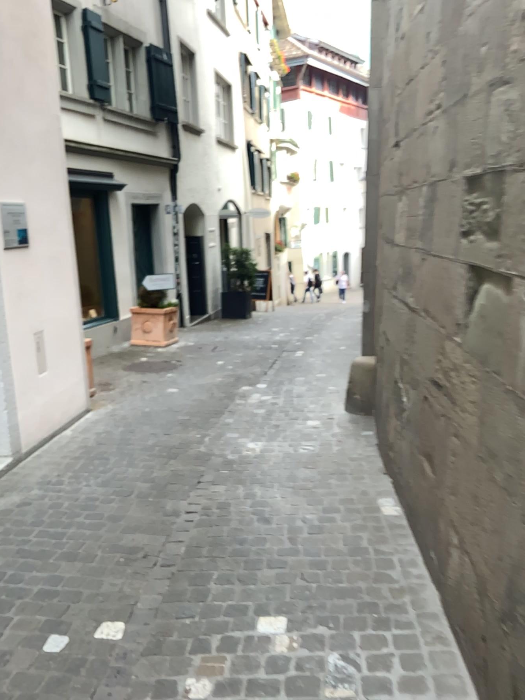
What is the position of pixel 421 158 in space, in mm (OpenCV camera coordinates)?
(733, -885, 2930)

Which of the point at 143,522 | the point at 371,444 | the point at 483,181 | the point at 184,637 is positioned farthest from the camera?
the point at 371,444

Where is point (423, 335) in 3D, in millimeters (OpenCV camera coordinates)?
(754, -67, 2967)

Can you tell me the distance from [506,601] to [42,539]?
2.37 metres

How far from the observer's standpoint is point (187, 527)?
11.0 feet

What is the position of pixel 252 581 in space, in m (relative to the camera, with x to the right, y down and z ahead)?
(-0.04, 1.03, 2.83)

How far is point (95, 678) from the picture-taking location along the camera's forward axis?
2222 millimetres

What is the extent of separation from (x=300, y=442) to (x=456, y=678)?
8.77 ft

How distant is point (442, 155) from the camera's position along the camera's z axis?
8.18 ft

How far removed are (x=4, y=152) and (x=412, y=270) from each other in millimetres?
2700

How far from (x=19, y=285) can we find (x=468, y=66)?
3.17m

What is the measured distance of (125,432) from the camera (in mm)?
4990

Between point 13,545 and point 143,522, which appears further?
point 143,522

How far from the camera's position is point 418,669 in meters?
2.16

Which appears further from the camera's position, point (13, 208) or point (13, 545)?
point (13, 208)

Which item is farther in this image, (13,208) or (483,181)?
(13,208)

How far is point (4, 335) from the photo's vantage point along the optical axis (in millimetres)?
4096

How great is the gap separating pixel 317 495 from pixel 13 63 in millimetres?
3368

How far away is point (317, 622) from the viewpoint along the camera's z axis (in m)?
2.48

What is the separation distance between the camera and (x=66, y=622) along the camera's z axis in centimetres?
254

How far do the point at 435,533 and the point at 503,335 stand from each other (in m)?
1.15

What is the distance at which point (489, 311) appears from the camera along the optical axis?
188 cm

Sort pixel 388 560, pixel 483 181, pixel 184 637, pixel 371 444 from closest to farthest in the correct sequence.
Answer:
1. pixel 483 181
2. pixel 184 637
3. pixel 388 560
4. pixel 371 444
